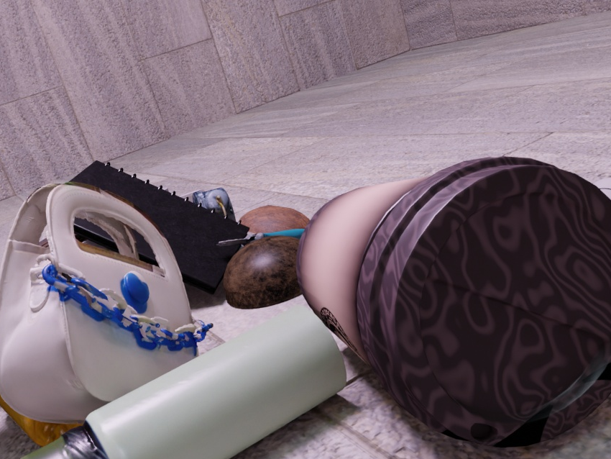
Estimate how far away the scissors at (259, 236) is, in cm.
85.6
